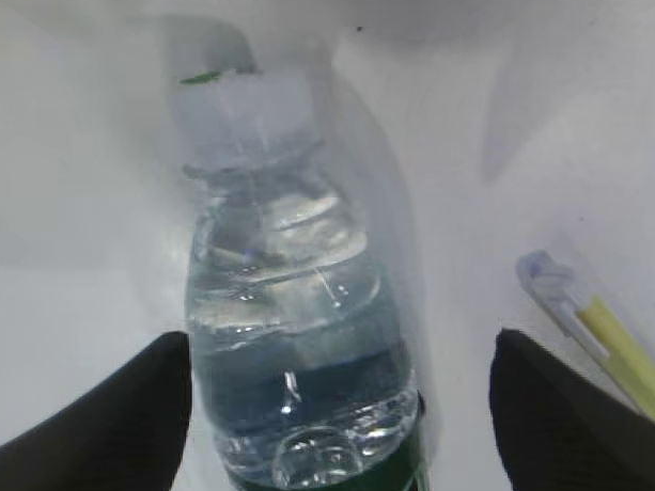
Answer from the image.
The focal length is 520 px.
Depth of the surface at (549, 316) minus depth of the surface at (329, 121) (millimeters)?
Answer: 34 millimetres
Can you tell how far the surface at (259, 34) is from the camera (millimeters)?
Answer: 140 millimetres
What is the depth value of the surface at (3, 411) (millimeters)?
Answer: 186 millimetres
